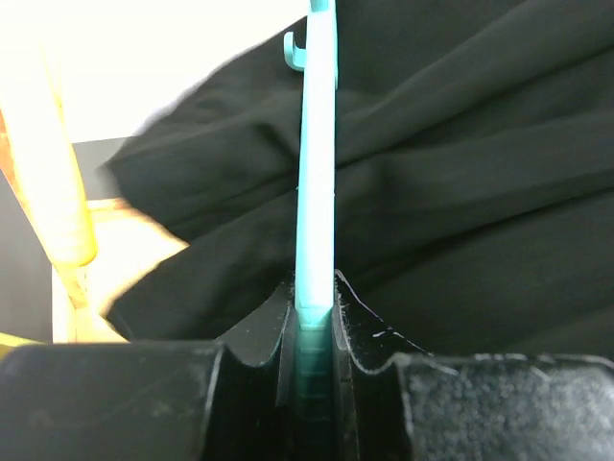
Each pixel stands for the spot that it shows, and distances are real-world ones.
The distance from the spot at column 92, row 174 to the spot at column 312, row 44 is 606 mm.
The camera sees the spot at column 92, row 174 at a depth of 612 mm.
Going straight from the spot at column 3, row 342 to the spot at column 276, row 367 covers 347 mm.
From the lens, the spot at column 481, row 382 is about 32 mm away.
